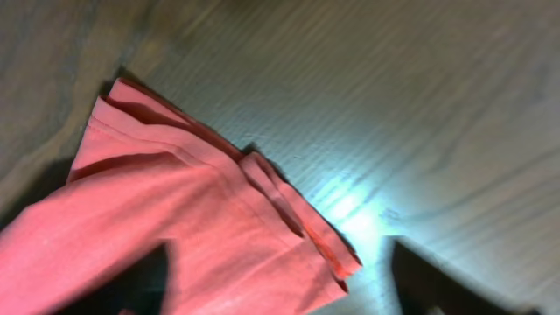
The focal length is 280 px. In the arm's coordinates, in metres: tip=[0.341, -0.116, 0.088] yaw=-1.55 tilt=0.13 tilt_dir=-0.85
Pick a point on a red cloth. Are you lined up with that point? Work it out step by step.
Red cloth: pixel (166, 186)
Where the gripper would land: (263, 158)
Gap right in the picture ≈ -0.065 m
Gap up in the picture ≈ -0.020 m
Picture right, in the arm's axes = (cos(yaw), sin(yaw)) = (cos(-1.55), sin(-1.55)) = (0.021, -1.000)
Picture up, in the arm's axes = (-sin(yaw), cos(yaw)) = (1.000, 0.021)
Move = gap right × picture right + gap up × picture up = -0.065 × (0.021, -1.000) + (-0.020) × (1.000, 0.021) = (-0.021, 0.065) m
New position = tip + move = (0.341, -0.116) + (-0.021, 0.065) = (0.320, -0.051) m
Distance to move = √((-0.021)² + 0.065²) = 0.068 m
Lined up (within 0.02 m)? 0.068 ≥ 0.02, so no
